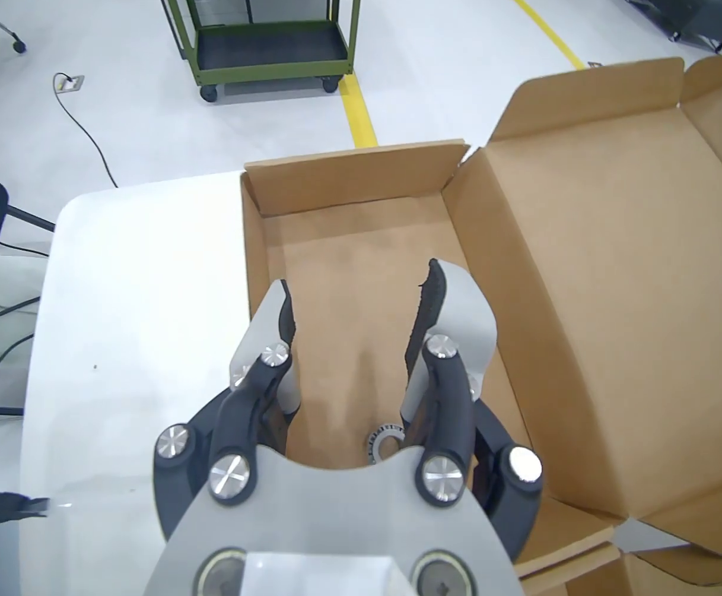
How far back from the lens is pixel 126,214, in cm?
I'd estimate 28.1 cm.
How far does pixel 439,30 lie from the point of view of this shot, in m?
About 1.325 m from the camera.
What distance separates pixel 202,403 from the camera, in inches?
Pixel 202,403 sits about 9.2 in away.
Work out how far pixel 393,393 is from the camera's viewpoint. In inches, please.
Depth: 9.5 in.
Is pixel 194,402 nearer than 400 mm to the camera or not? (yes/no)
yes
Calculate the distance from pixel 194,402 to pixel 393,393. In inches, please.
Just about 6.6 in.
